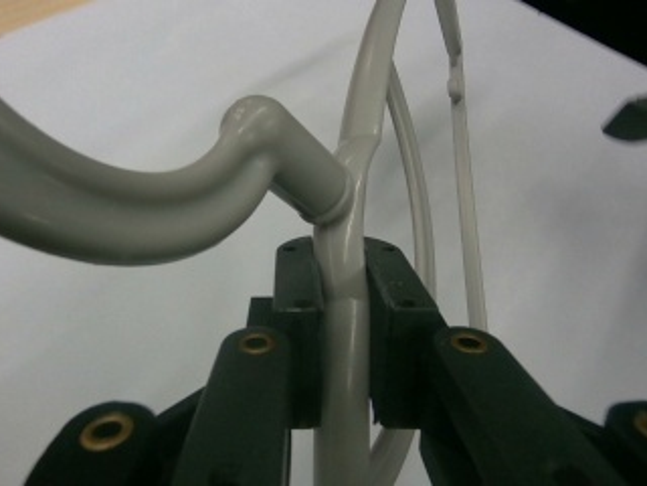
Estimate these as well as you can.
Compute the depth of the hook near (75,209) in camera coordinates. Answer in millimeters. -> 51 mm
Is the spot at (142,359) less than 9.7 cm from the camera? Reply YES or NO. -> NO
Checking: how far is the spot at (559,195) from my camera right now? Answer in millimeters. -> 308 mm
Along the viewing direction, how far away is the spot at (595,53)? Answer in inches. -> 16.1 in
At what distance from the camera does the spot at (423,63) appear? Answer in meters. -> 0.360 m
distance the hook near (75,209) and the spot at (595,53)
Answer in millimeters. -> 480 mm
